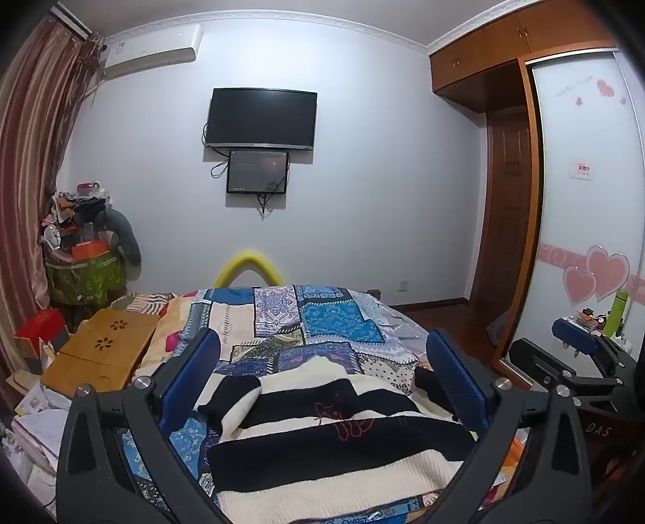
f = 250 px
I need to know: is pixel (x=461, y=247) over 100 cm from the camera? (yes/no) Yes
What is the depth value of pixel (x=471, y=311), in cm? 217.6
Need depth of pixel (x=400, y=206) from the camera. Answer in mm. 1907
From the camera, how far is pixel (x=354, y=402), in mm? 379
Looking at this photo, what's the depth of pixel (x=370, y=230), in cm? 189.0
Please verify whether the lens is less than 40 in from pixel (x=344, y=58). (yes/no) No
